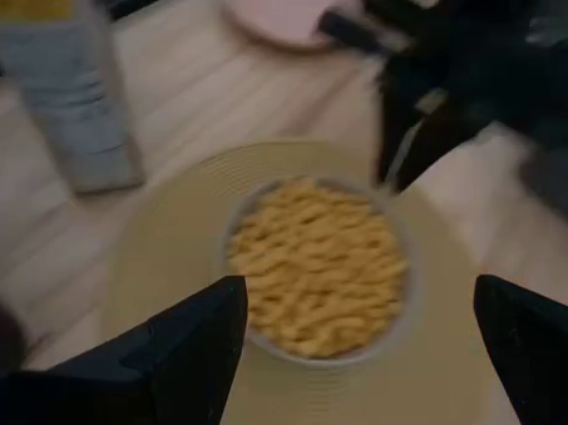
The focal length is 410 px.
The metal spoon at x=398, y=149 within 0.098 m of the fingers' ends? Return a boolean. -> False
